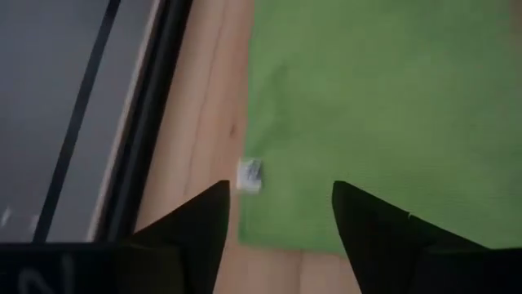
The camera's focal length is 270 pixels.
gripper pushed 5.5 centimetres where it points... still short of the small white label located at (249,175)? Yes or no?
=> yes
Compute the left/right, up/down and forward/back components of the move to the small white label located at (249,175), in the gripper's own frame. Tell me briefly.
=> Move 2.0 centimetres left, 2.7 centimetres down and 7.6 centimetres forward.
